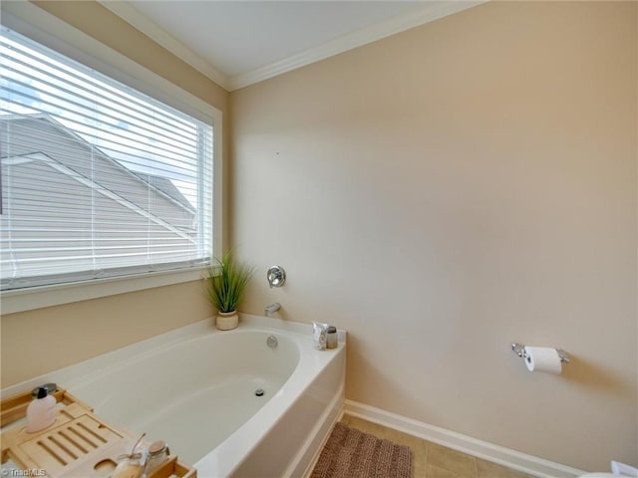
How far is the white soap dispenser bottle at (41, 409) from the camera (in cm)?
88.9
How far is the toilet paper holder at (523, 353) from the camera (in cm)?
121.0
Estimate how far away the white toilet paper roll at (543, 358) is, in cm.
113.2
